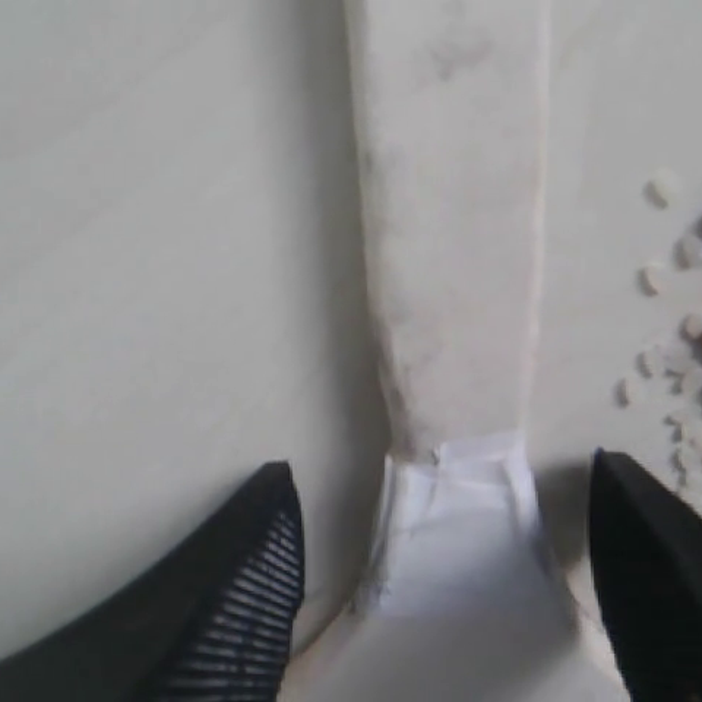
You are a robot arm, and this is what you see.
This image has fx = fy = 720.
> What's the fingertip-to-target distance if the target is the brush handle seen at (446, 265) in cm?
4.4
